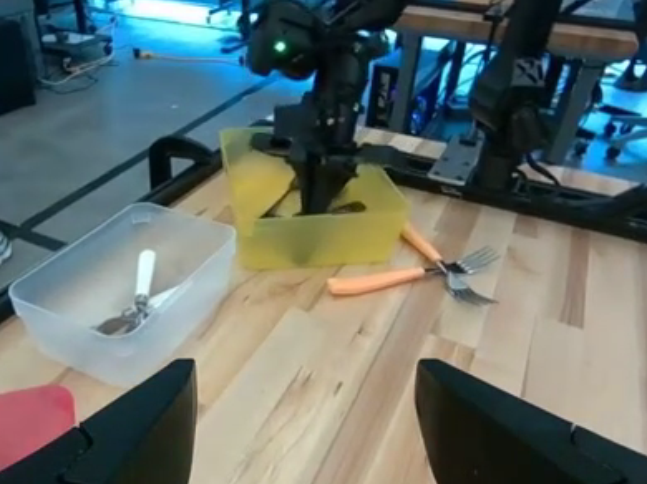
How distant is the orange handle at pixel (345, 285) from the gripper fingertips? Answer in cm. No need to be exact. Digits only.
=> 44
